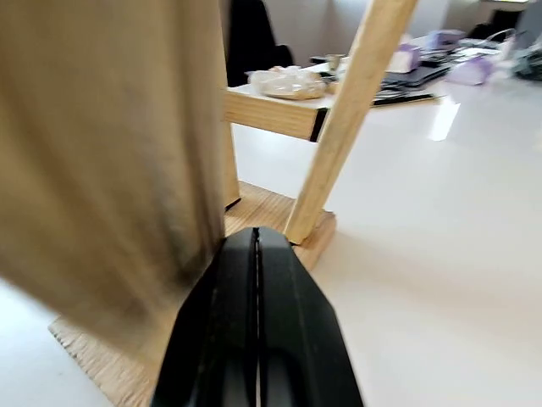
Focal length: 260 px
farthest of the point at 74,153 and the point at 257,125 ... point at 257,125
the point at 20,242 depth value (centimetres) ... 6.4
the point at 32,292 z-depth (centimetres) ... 7.2
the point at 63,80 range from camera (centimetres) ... 5.5
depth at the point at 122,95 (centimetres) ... 6.4
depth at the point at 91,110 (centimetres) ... 6.2
